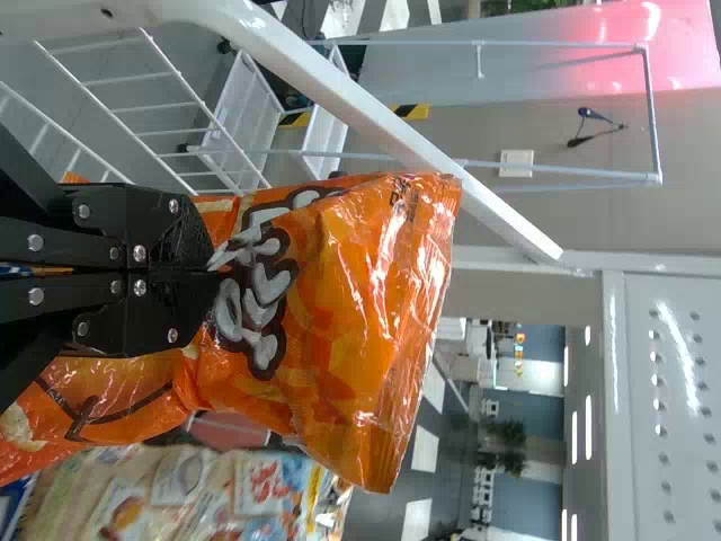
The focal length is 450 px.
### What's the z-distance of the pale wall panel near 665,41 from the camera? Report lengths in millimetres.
1743 millimetres

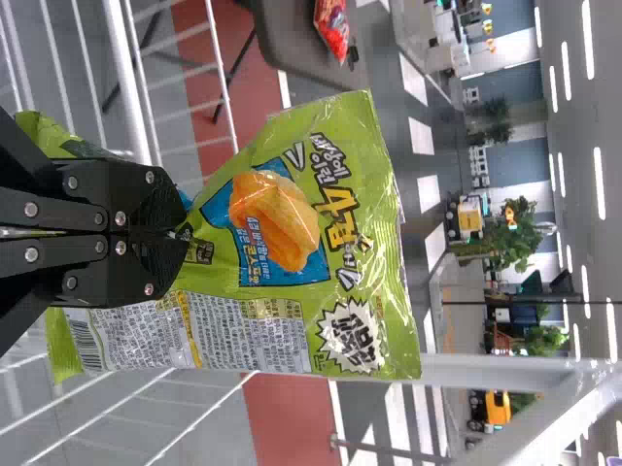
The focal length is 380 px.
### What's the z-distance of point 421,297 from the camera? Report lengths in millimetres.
5252 millimetres

